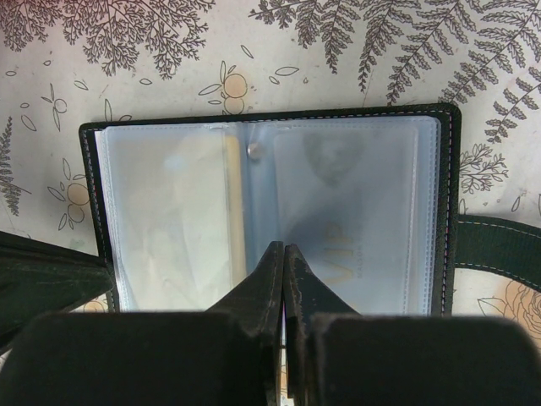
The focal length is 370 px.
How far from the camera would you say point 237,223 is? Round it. 15 centimeters
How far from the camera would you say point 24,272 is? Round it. 14 centimeters
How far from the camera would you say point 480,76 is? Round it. 13 centimeters
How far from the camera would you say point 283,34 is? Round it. 14 centimeters
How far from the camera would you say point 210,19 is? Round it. 15 centimeters
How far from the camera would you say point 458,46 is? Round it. 13 centimeters
